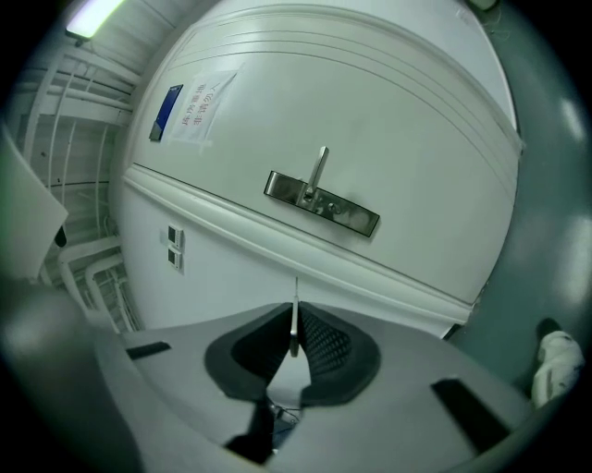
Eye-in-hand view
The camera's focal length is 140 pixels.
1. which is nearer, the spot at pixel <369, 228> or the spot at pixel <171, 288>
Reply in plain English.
The spot at pixel <369, 228>, it seems.
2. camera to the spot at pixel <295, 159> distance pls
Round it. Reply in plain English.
I'd estimate 36 cm.
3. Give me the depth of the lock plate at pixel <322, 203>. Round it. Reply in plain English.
Somewhere near 36 cm.
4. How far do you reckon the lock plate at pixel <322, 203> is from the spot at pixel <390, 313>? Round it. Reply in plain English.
Looks like 47 cm.
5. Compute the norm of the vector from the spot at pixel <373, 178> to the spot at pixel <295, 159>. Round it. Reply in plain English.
I'd say 22 cm.
